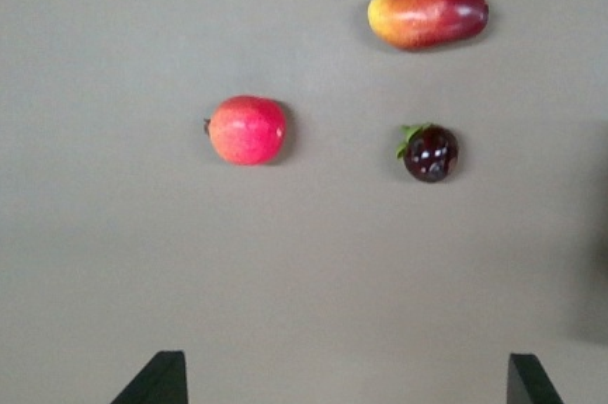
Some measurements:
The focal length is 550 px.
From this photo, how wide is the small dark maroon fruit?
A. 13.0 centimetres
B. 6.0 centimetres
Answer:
B.
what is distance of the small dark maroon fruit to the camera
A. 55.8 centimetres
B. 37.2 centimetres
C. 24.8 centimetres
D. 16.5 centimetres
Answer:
A.
